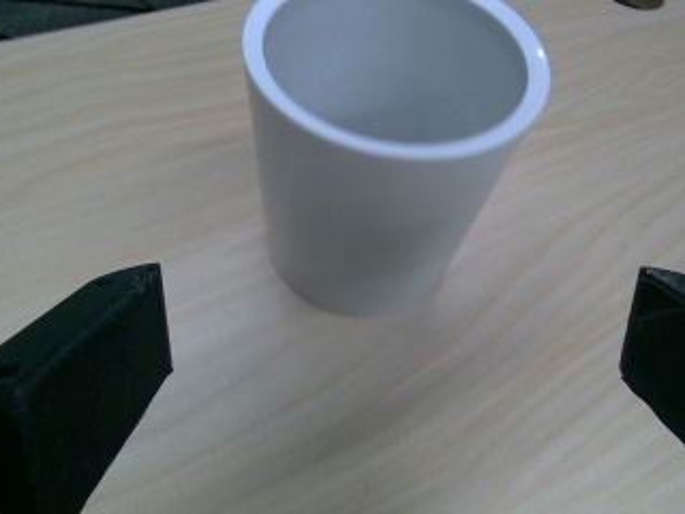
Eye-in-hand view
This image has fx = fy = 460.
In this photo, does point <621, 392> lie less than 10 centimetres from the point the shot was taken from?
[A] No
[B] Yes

A

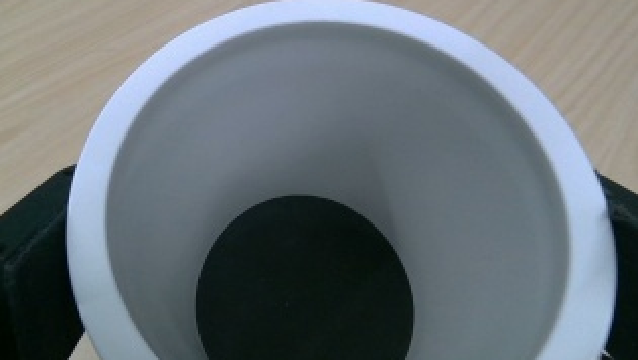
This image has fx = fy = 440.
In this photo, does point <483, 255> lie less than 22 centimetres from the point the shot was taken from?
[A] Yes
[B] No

A

